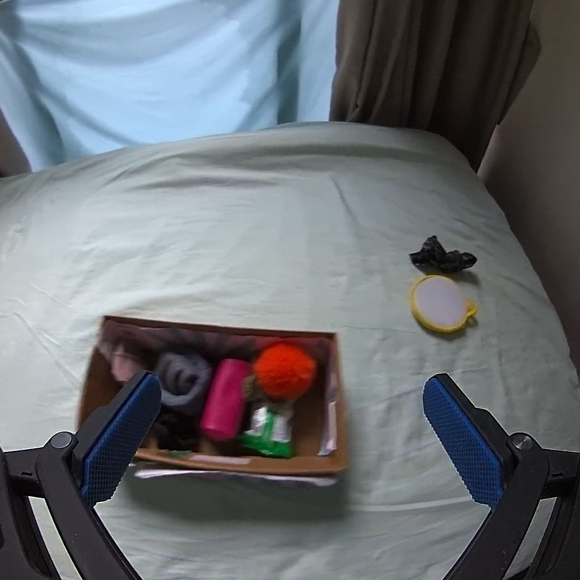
Relative to the photo, should the crumpled black cloth seen at (443, 259) be pushed down or up so it arrives at the cardboard box seen at (339, 427)?

Down.

Down or up: in the picture, where is the crumpled black cloth seen at (443, 259) compared with the pink roll seen at (223, 399)?

Up.

right or left: where does the crumpled black cloth seen at (443, 259) have to go to get to the cardboard box seen at (339, 427)?

Left.

